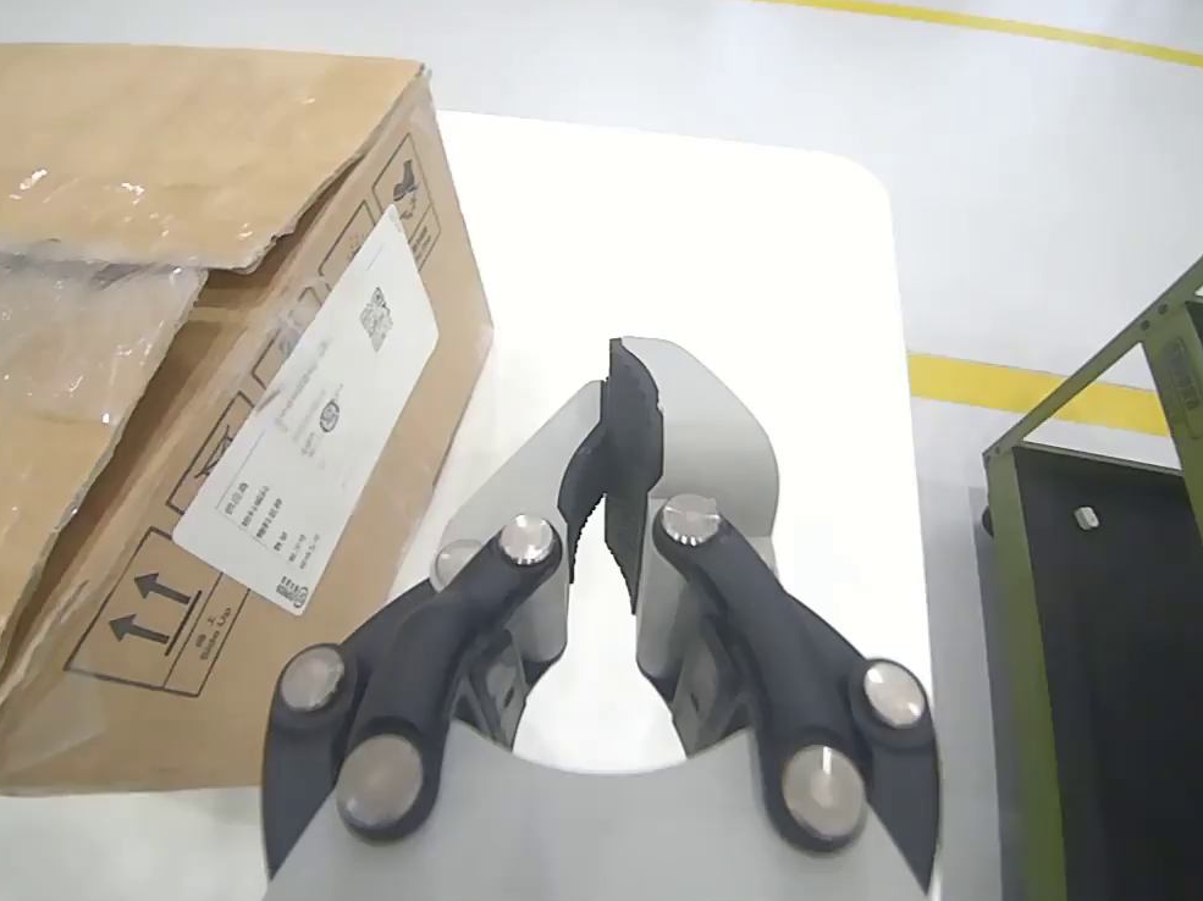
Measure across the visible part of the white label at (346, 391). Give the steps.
True size ~ 12.8 cm
Opposite edges: (234, 578), (418, 271)
Size in the image = sqrt((418 - 234)**2 + (578 - 271)**2) = 358 px
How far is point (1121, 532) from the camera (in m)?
0.772
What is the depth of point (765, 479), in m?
0.100
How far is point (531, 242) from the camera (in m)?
0.393
